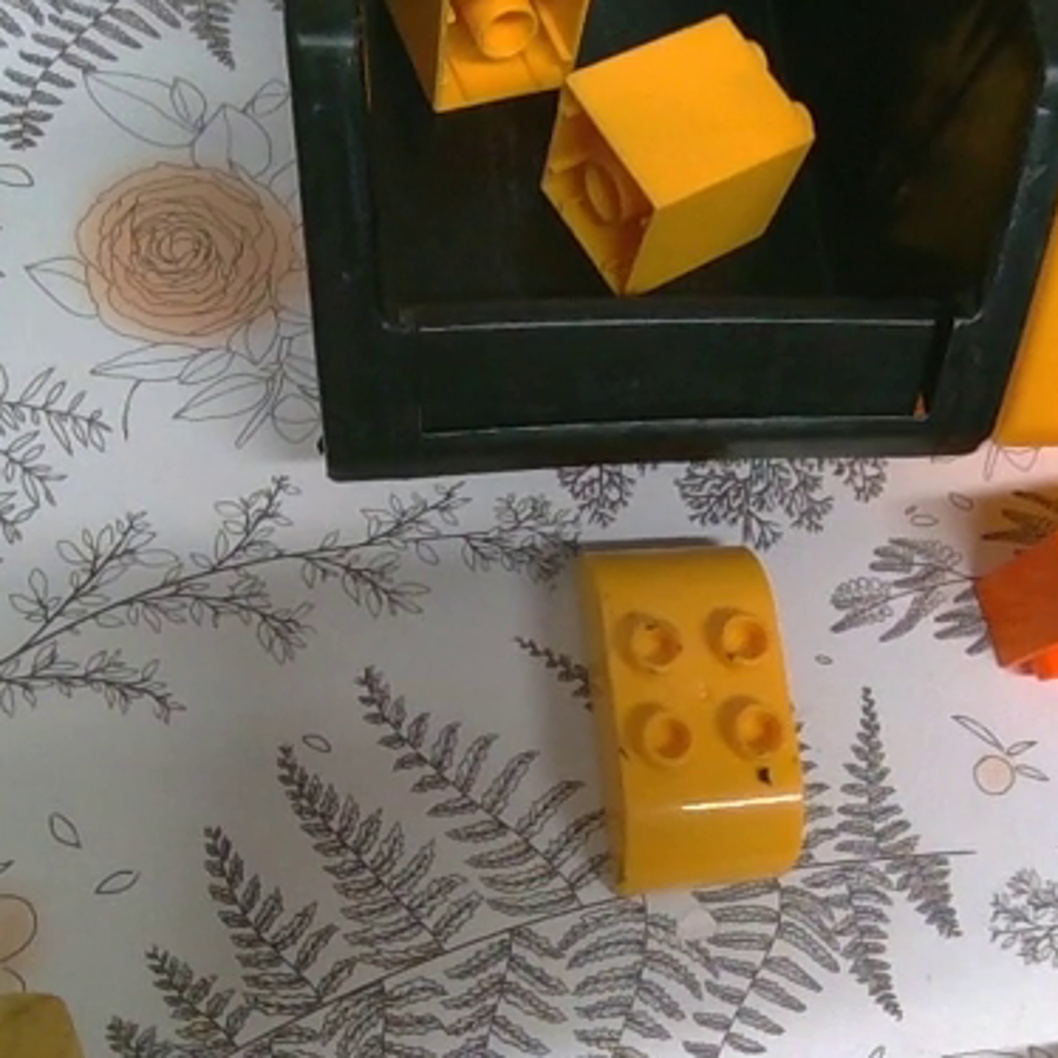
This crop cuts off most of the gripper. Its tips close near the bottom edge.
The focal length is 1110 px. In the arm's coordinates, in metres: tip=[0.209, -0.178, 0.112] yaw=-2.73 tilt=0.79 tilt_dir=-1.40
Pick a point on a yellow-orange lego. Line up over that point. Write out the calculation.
Yellow-orange lego: pixel (493, 24)
Going straight down, the gripper lands at: (489, 1016)
Offset right in the picture ≈ -0.006 m
Offset up in the picture ≈ 0.189 m
Picture right, in the arm's axes = (cos(yaw), sin(yaw)) = (cos(-2.73), sin(-2.73)) = (-0.916, -0.400)
Picture up, in the arm's axes = (-sin(yaw), cos(yaw)) = (0.400, -0.916)
Move = offset right × picture right + offset up × picture up = -0.006 × (-0.916, -0.400) + 0.189 × (0.400, -0.916) = (0.081, -0.171) m
New position = tip + move = (0.209, -0.178) + (0.081, -0.171) = (0.290, -0.349) m
Distance to move = √(0.081² + (-0.171)²) = 0.189 m
Lined up before the move (within 0.02 m)? 0.189 ≥ 0.02, so no
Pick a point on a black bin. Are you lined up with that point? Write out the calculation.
Black bin: pixel (858, 335)
Going straight down, the gripper lands at: (489, 1016)
Offset right in the picture ≈ 0.055 m
Offset up in the picture ≈ 0.110 m
Picture right, in the arm's axes = (cos(yaw), sin(yaw)) = (cos(-2.73), sin(-2.73)) = (-0.916, -0.400)
Picture up, in the arm's axes = (-sin(yaw), cos(yaw)) = (0.400, -0.916)
Move = offset right × picture right + offset up × picture up = 0.055 × (-0.916, -0.400) + 0.110 × (0.400, -0.916) = (-0.006, -0.123) m
New position = tip + move = (0.209, -0.178) + (-0.006, -0.123) = (0.203, -0.301) m
Distance to move = √((-0.006)² + (-0.123)²) = 0.123 m
Lined up (within 0.02 m)? 0.123 ≥ 0.02, so no
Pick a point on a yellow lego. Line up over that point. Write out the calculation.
Yellow lego: pixel (674, 154)
Going straight down, the gripper lands at: (489, 1016)
Offset right in the picture ≈ 0.026 m
Offset up in the picture ≈ 0.150 m
Picture right, in the arm's axes = (cos(yaw), sin(yaw)) = (cos(-2.73), sin(-2.73)) = (-0.916, -0.400)
Picture up, in the arm's axes = (-sin(yaw), cos(yaw)) = (0.400, -0.916)
Move = offset right × picture right + offset up × picture up = 0.026 × (-0.916, -0.400) + 0.150 × (0.400, -0.916) = (0.036, -0.148) m
New position = tip + move = (0.209, -0.178) + (0.036, -0.148) = (0.245, -0.326) m
Distance to move = √(0.036² + (-0.148)²) = 0.152 m
Lined up before the move (within 0.02 m)? 0.152 ≥ 0.02, so no
